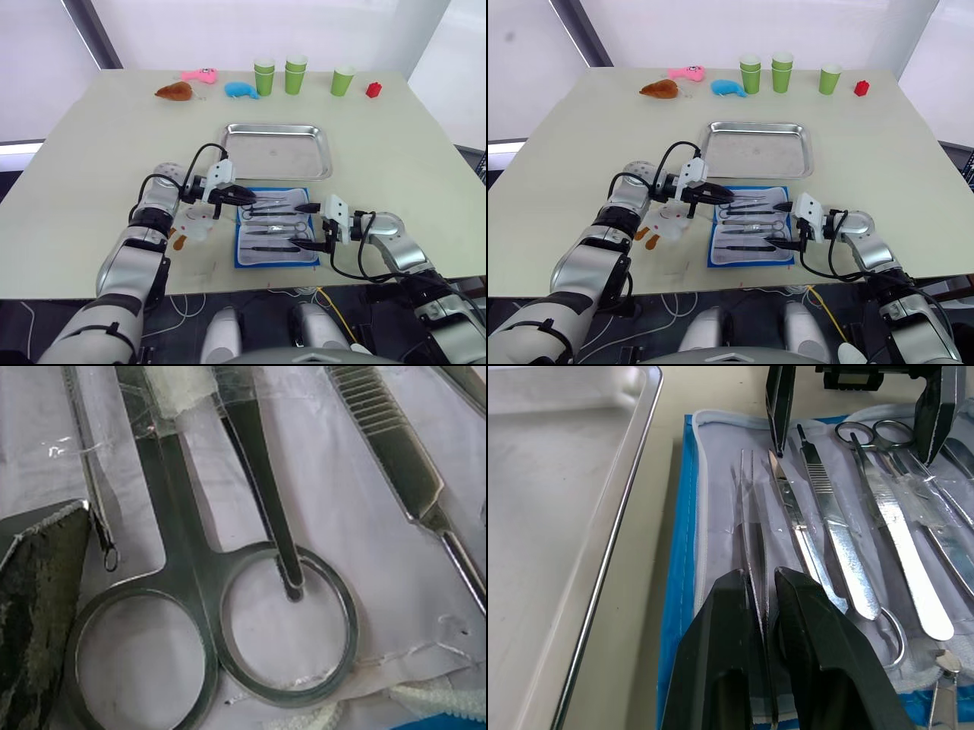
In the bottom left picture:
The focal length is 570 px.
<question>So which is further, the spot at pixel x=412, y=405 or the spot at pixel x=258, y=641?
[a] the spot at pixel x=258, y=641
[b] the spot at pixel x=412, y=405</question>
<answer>b</answer>
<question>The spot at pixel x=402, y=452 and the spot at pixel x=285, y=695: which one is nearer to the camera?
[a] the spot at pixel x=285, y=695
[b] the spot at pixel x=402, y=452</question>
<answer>a</answer>
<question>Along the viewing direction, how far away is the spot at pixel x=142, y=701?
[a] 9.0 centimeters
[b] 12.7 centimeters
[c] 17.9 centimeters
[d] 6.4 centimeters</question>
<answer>a</answer>
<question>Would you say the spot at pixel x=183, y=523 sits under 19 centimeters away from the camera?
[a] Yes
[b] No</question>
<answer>a</answer>
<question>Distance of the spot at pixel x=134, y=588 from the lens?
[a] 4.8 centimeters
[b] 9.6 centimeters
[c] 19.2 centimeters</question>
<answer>b</answer>
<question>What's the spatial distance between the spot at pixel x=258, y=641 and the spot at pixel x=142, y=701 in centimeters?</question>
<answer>2.1 centimeters.</answer>
